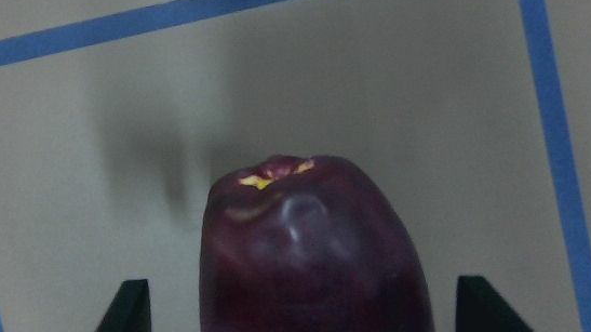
For the apple located at (x=314, y=270), give the up-or-down offset from the gripper's boresight in the wrist image. Give it in centimeters. Leave out the unit. Use signs: + is down.
Answer: -0.9
Tell me the distance from the viewpoint to the apple located at (x=314, y=270). Give it in centimeters. Leave out the unit.
Answer: 15.2
